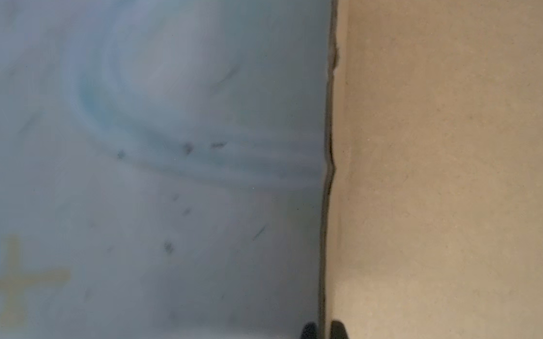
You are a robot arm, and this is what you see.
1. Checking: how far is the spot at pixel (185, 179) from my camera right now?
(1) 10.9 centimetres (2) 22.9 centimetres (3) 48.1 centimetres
1
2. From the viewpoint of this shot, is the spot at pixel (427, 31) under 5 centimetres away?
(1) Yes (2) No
2
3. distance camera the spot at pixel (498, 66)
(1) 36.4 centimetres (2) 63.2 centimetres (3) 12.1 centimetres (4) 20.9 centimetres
3
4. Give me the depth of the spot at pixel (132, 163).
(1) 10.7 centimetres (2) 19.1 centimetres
1
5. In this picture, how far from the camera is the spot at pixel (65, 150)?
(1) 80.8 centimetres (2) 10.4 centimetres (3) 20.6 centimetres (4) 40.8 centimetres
2
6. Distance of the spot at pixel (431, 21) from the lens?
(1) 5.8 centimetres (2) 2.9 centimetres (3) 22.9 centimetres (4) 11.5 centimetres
4
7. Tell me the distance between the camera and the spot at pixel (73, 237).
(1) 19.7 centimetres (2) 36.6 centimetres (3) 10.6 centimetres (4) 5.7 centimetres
3
